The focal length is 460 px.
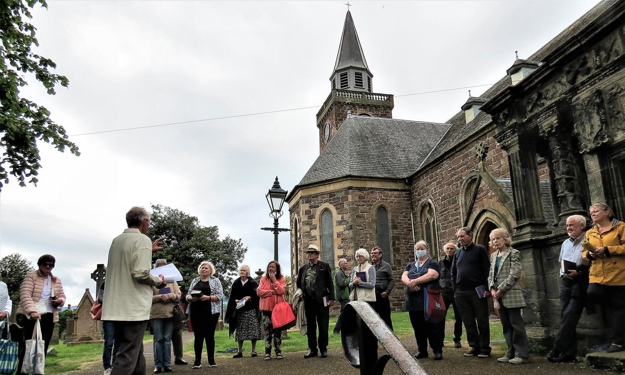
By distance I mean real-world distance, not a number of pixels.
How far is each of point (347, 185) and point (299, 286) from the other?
13472mm

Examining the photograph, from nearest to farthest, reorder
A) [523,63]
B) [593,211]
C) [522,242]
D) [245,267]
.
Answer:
[593,211]
[522,242]
[245,267]
[523,63]

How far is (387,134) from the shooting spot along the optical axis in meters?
25.3

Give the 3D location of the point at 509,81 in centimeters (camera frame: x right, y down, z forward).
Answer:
(819, -443, 1916)

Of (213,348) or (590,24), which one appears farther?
(213,348)

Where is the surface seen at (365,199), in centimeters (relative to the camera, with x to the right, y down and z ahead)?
(241, 54, 2112)

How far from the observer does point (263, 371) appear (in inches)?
246

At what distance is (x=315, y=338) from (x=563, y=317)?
12.2ft

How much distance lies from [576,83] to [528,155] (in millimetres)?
1405

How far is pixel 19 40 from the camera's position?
909cm

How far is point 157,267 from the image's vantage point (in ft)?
20.0

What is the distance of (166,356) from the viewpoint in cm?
704

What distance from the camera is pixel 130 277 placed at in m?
4.30

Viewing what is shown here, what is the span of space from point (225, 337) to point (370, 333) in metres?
12.0

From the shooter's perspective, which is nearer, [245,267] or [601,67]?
[601,67]

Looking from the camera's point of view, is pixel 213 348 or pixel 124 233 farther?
pixel 213 348

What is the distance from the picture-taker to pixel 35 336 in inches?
234

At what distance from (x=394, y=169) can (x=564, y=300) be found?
17.1m

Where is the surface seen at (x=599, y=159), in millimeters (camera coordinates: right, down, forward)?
(3753, -369, 6016)

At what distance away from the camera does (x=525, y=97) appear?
705cm

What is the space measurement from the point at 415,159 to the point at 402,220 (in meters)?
3.62

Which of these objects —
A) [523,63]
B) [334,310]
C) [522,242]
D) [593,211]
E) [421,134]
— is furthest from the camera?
[421,134]

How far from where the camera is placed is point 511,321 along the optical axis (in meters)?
5.78
